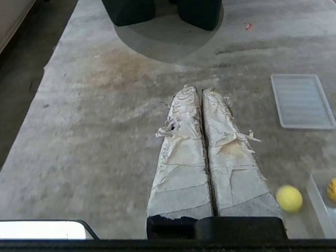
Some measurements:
width of the flat ribbed translucent panel seen at [302, 100]:
187 millimetres.
